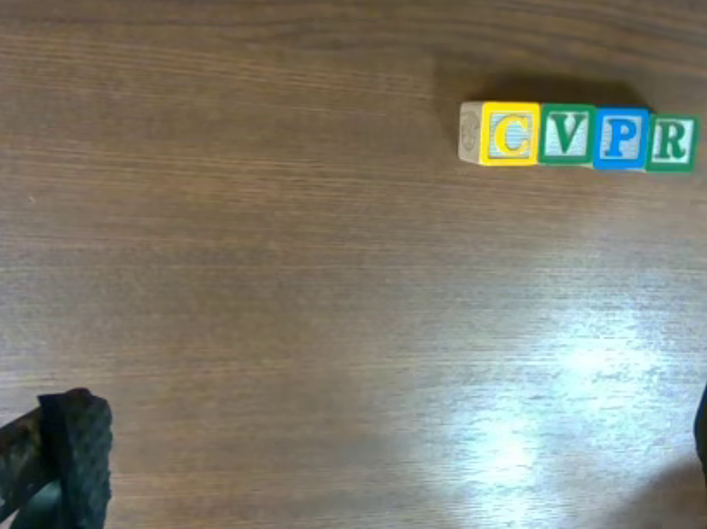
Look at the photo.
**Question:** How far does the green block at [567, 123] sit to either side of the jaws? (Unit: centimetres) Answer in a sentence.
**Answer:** Compared with the fingertips, the green block at [567, 123] sits off to the side by 8.9 cm to the right.

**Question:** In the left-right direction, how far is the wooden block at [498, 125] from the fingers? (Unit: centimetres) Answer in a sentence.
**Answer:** To line the gripper up with the wooden block at [498, 125], it needs to move 5.4 cm to the right.

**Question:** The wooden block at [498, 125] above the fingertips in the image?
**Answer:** Yes.

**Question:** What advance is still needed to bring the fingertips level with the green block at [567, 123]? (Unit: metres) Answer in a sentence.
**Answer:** The gripper's remaining advance to be level with the green block at [567, 123] is 0.196 m.

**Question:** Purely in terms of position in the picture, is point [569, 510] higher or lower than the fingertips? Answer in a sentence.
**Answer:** Point [569, 510] is lower in the picture.

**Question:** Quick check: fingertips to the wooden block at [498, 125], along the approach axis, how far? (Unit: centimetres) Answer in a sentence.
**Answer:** In the pointing direction, the distance still to close between the jaws and the wooden block at [498, 125] is 18.9 cm.

